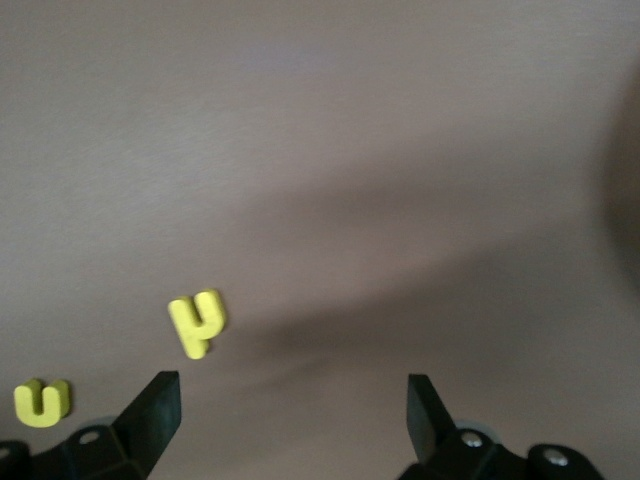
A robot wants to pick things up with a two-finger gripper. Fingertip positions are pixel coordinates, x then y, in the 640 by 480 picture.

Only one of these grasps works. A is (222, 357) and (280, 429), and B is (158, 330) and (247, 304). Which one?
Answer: B

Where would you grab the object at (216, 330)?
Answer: [[163, 333], [245, 308]]

